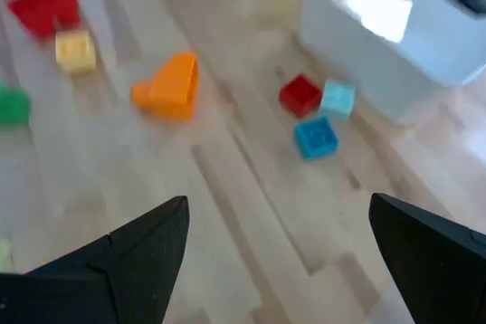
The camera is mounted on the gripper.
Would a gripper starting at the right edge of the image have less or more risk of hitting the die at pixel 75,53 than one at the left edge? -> less
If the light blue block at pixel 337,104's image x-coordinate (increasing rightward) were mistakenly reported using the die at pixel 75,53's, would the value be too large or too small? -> too small
